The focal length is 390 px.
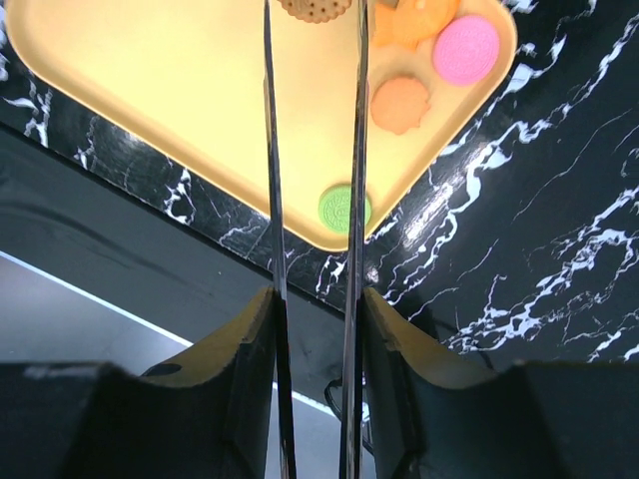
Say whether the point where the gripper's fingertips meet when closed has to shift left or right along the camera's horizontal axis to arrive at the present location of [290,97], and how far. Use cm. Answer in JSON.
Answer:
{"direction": "left", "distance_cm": 2.4}

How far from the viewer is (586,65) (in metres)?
0.280

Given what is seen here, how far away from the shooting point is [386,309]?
115 millimetres

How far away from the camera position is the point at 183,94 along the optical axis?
0.296 meters

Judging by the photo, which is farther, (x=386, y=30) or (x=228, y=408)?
(x=386, y=30)

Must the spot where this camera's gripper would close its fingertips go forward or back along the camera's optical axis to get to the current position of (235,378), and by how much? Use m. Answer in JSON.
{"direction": "back", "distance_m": 0.077}

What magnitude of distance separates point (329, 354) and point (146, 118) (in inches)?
11.37

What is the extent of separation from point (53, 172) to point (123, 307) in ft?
0.484

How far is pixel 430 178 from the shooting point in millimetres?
326

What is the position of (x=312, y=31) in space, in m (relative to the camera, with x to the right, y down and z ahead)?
(-0.008, -0.149, 0.272)

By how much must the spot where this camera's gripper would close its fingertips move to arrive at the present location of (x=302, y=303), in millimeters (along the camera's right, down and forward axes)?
(-20, 41, 243)

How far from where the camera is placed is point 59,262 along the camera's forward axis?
37.5 centimetres

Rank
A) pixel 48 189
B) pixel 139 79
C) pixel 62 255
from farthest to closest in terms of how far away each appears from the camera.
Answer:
pixel 62 255, pixel 48 189, pixel 139 79

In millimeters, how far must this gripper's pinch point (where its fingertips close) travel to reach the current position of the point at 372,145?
193

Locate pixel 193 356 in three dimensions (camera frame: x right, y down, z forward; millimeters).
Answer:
(-27, 24, 82)

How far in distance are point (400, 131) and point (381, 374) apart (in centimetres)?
24.5

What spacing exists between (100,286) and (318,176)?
0.815ft

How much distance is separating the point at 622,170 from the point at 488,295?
0.154m

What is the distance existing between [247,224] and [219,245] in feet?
0.120

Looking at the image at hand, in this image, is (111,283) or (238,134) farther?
(111,283)

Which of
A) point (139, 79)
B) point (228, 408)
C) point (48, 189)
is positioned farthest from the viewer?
point (48, 189)

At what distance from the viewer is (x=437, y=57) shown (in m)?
0.271

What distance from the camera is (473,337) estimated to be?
0.410 meters

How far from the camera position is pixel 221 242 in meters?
0.363

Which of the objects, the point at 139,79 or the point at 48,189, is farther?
the point at 48,189

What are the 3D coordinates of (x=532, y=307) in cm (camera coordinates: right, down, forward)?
(20.9, 6.4, 38.9)

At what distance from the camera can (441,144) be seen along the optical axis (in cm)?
30.0
